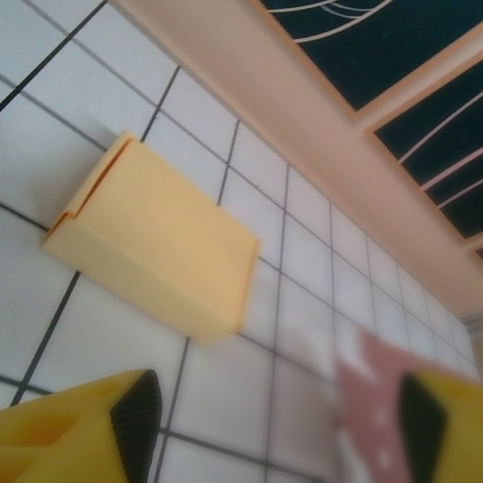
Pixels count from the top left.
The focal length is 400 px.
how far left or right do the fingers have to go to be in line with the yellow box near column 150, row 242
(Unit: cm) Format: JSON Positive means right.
{"right_cm": -9.1}
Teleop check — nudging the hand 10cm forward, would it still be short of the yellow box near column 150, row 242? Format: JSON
{"answer": true}
